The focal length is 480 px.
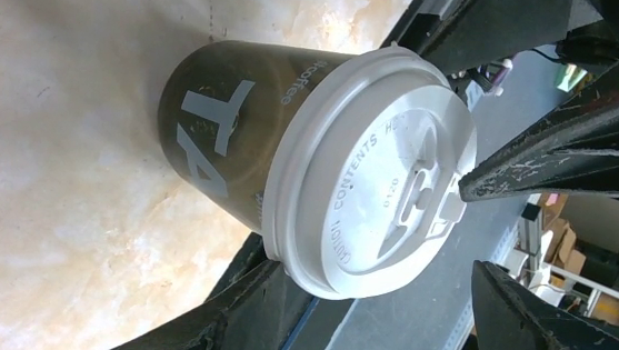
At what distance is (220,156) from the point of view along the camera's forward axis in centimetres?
17.1

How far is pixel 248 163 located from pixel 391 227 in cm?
5.2

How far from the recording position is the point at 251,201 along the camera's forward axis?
0.163m

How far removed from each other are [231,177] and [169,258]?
0.293ft

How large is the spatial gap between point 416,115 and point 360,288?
0.061 m

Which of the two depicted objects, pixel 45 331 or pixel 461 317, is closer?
pixel 45 331

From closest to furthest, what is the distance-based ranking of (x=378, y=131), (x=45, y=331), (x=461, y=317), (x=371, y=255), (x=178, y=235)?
(x=378, y=131), (x=371, y=255), (x=45, y=331), (x=178, y=235), (x=461, y=317)

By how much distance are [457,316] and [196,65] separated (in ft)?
1.911

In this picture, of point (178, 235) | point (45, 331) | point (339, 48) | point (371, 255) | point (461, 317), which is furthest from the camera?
point (461, 317)

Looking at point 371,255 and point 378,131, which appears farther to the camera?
point 371,255

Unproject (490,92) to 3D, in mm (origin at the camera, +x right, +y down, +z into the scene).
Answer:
(179, -81, 460)

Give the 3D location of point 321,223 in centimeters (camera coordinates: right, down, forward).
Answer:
(0.4, 1.4, 13.7)

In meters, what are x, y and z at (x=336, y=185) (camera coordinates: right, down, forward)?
(0.008, 0.003, 0.135)

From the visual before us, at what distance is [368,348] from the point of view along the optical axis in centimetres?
44.7

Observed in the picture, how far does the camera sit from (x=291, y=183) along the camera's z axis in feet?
0.449

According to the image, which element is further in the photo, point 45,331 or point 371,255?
point 45,331

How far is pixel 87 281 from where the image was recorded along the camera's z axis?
209 mm

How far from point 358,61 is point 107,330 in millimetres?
168

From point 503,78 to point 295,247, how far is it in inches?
16.22

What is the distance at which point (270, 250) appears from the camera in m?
0.146

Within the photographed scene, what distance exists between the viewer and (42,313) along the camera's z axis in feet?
0.652

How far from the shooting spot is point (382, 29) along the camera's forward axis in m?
0.309

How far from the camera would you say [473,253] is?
0.623 m
